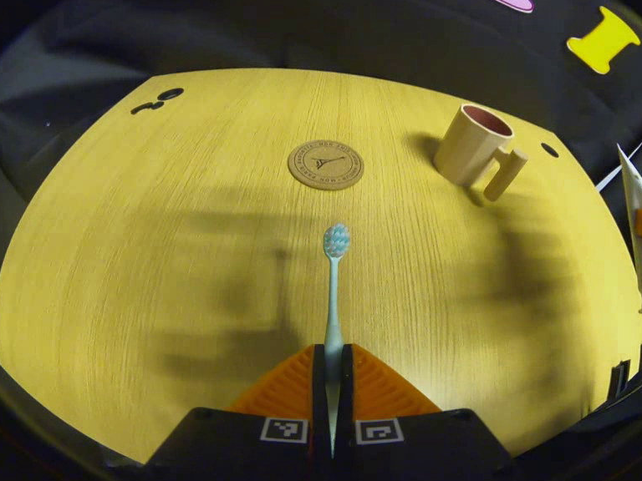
Poking the cup so it moves away from the image's vertical centre line: right or left side?
left
Which direction, right or left, would you tug the cup to get it nearer the middle of the image?
left
